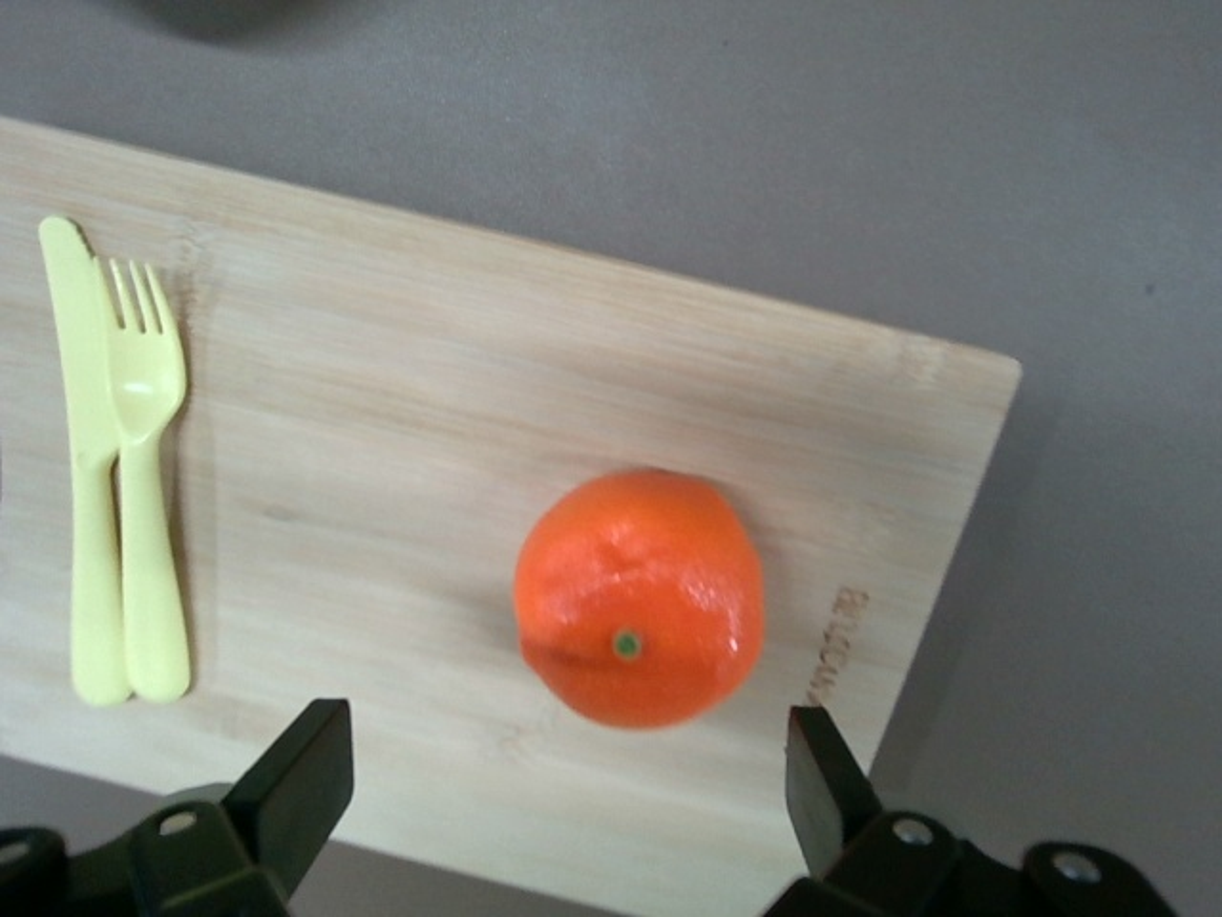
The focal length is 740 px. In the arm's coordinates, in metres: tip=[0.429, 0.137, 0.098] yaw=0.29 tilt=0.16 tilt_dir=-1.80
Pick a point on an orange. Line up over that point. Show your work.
Orange: pixel (638, 581)
Going straight down, the gripper lands at: (589, 664)
Gap right in the image: about 0.014 m
Gap up in the image: about 0.024 m
Image right, in the arm's axes = (cos(yaw), sin(yaw)) = (cos(0.29), sin(0.29)) = (0.958, 0.286)
Image up, in the arm's axes = (-sin(yaw), cos(yaw)) = (-0.286, 0.958)
Move = gap right * image right + gap up * image up = 0.014 * (0.958, 0.286) + 0.024 * (-0.286, 0.958) = (0.007, 0.027) m
Target = tip + move = (0.429, 0.137) + (0.007, 0.027) = (0.436, 0.164) m
Distance to move = sqrt(0.007^2 + 0.027^2) = 0.028 m
Lined up already (within 0.02 m)? 0.028 >= 0.02, so no
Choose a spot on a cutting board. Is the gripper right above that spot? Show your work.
Cutting board: pixel (409, 377)
Going straight down, the gripper lands at: (589, 664)
Gap right in the image: about -0.062 m
Gap up in the image: about 0.074 m
Image right, in the arm's axes = (cos(yaw), sin(yaw)) = (cos(0.29), sin(0.29)) = (0.958, 0.286)
Image up, in the arm's axes = (-sin(yaw), cos(yaw)) = (-0.286, 0.958)
Move = gap right * image right + gap up * image up = -0.062 * (0.958, 0.286) + 0.074 * (-0.286, 0.958) = (-0.081, 0.053) m
Target = tip + move = (0.429, 0.137) + (-0.081, 0.053) = (0.348, 0.190) m
Distance to move = sqrt((-0.081)^2 + 0.053^2) = 0.097 m
Lined up (within 0.02 m)? 0.097 >= 0.02, so no
